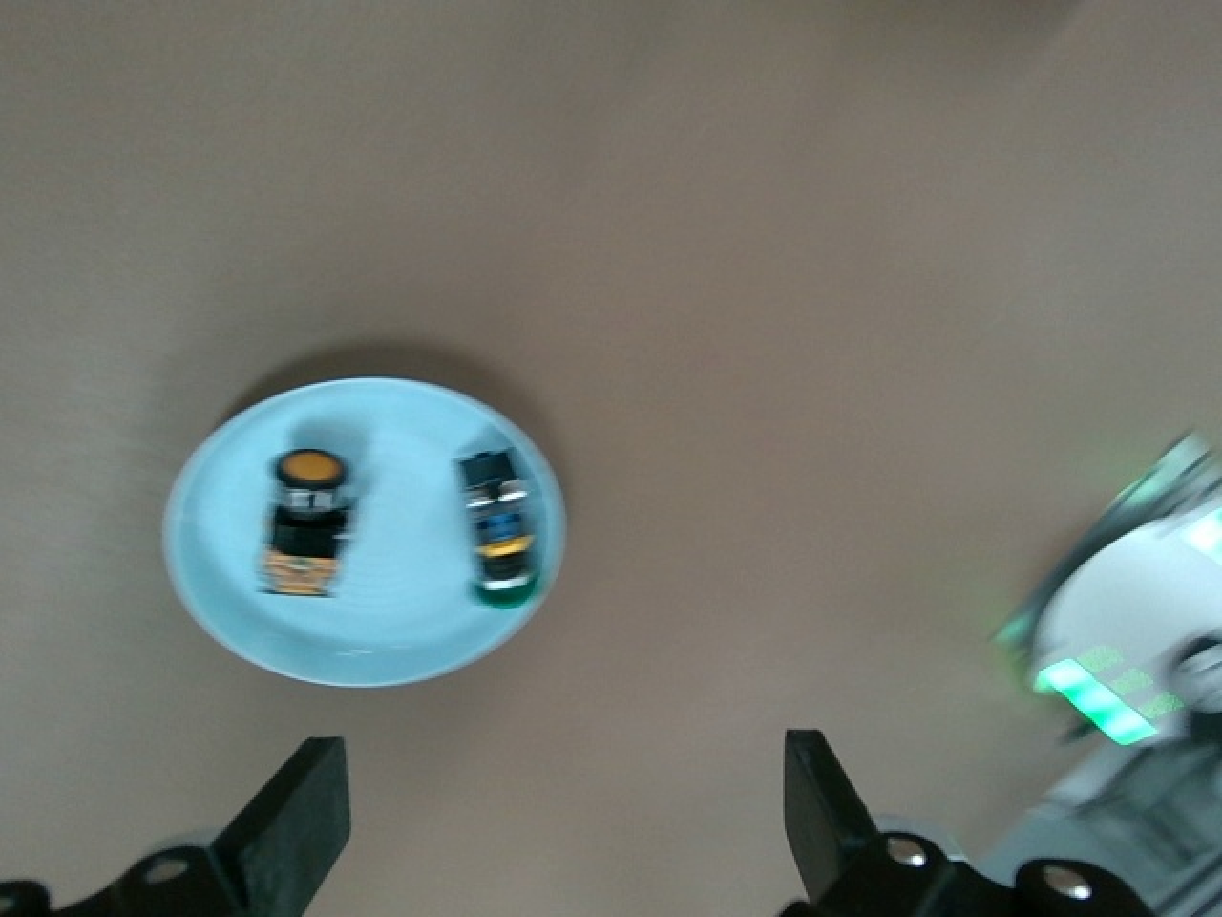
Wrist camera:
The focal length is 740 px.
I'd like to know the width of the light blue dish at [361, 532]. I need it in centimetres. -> 19.0 centimetres
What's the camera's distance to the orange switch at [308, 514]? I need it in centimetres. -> 33.6 centimetres
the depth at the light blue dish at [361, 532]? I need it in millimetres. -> 382 millimetres
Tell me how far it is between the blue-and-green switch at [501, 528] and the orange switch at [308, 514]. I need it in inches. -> 3.5 inches
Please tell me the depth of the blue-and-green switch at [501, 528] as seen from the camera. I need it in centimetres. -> 36.1 centimetres
